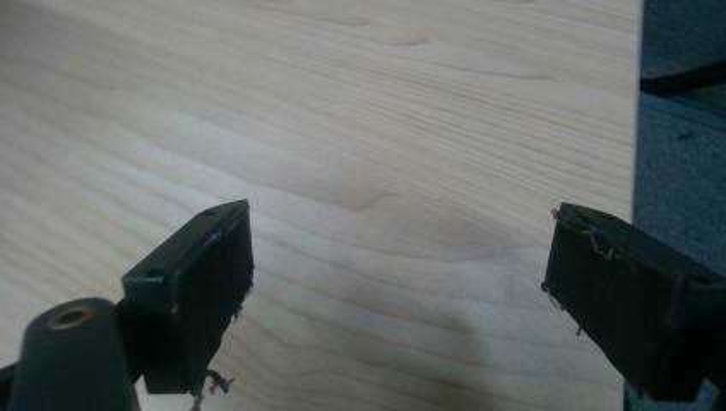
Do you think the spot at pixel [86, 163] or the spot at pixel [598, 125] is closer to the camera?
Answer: The spot at pixel [86, 163]
